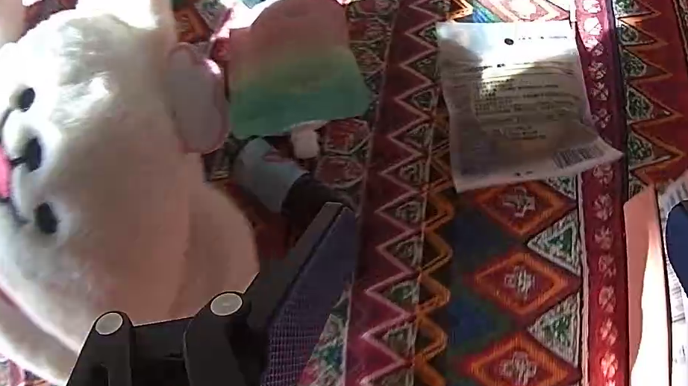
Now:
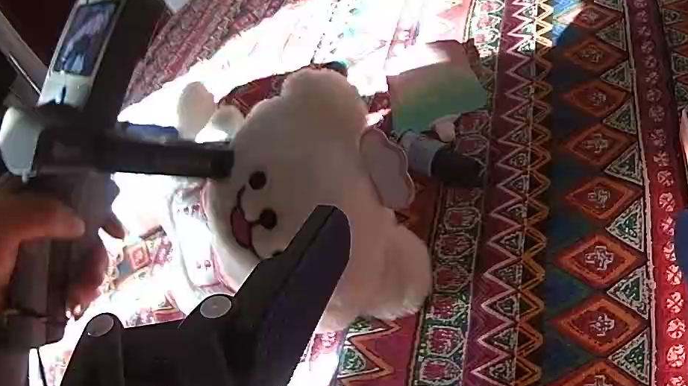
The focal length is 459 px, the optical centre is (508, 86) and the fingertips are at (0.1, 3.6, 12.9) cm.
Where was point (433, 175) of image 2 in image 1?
[284, 211]
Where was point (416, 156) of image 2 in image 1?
[263, 186]
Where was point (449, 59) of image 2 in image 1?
[322, 29]
